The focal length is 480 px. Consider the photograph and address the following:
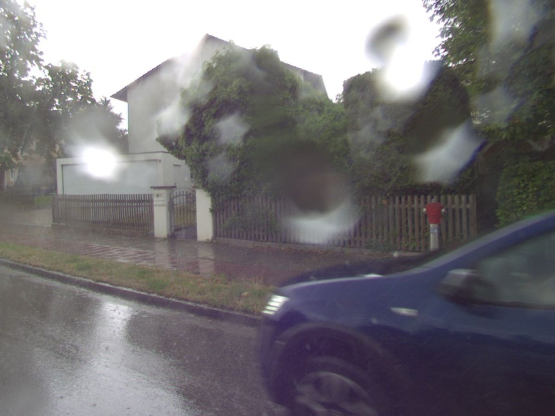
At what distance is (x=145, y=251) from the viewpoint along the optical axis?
10.3m

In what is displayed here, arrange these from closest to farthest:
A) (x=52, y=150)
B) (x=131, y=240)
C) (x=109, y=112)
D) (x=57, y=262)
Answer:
(x=57, y=262)
(x=131, y=240)
(x=52, y=150)
(x=109, y=112)

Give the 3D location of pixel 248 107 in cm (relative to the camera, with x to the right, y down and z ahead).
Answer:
(-66, -219, 1086)

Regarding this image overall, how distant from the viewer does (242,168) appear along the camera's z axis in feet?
34.8

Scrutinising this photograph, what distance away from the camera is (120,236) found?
1305 cm

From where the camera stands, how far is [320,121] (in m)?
10.7

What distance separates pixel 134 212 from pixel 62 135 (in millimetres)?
15819

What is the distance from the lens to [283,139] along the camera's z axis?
10524mm

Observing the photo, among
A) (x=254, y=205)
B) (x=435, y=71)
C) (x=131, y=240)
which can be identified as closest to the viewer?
(x=435, y=71)

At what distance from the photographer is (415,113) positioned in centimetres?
863

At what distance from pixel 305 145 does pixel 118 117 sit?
64.2m

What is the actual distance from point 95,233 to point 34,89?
55.1 feet

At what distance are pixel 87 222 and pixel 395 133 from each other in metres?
9.77

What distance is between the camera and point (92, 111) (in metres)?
29.8

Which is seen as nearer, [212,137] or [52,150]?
[212,137]

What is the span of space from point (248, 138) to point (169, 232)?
3.27m

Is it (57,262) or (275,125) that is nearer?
(57,262)

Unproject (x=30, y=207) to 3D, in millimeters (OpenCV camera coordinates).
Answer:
(-13013, 6, 23894)

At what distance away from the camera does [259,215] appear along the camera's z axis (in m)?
10.6

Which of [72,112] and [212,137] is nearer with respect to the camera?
[212,137]

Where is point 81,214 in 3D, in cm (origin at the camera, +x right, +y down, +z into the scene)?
(-619, 23, 1458)

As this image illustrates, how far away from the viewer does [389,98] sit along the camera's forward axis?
342 inches

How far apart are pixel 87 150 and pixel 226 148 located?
18.9 meters
